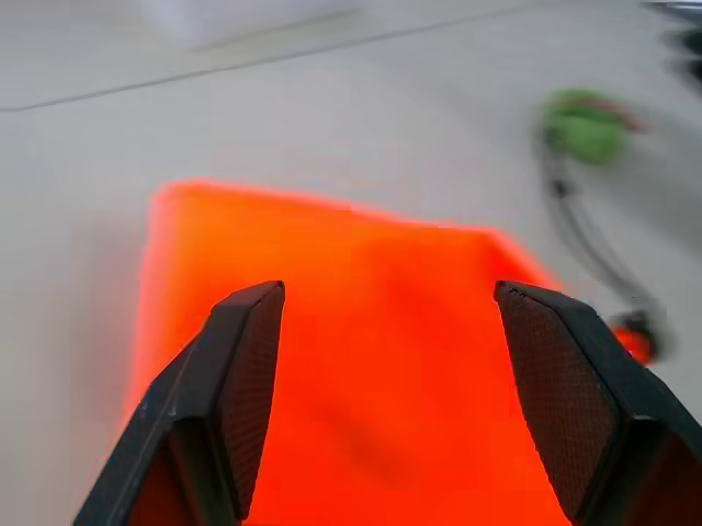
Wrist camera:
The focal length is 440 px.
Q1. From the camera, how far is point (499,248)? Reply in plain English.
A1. The range from the camera to point (499,248) is 8.3 inches.

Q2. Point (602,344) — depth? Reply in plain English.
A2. In this image, the depth of point (602,344) is roughly 2.7 inches.

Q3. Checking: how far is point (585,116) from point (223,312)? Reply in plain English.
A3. The distance from point (585,116) to point (223,312) is 13.6 inches.

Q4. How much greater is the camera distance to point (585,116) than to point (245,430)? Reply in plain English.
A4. Measured from the camera, point (585,116) sits behind point (245,430) by 10.2 inches.

